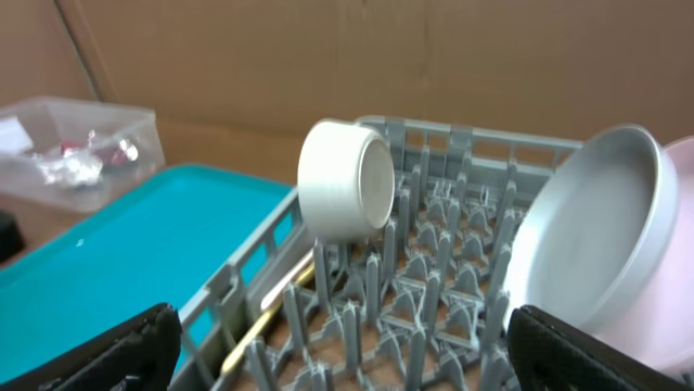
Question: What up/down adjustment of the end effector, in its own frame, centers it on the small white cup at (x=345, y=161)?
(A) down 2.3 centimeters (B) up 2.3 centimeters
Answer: A

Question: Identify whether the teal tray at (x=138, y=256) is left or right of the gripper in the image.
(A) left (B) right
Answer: A

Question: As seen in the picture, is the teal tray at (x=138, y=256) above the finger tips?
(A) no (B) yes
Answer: B

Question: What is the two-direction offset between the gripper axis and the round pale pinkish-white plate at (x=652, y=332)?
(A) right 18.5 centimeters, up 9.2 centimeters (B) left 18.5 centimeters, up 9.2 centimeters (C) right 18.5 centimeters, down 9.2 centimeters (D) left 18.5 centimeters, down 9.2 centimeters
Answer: C

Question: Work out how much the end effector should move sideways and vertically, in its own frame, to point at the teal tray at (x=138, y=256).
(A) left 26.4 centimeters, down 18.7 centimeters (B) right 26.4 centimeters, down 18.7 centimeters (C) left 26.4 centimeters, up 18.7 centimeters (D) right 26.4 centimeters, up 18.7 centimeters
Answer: A

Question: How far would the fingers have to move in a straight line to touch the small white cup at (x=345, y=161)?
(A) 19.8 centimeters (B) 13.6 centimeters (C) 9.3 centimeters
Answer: A

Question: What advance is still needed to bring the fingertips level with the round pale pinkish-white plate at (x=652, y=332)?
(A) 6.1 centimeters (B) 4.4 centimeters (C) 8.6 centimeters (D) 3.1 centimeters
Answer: C

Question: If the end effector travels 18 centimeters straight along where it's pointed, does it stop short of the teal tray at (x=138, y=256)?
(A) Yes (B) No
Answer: A

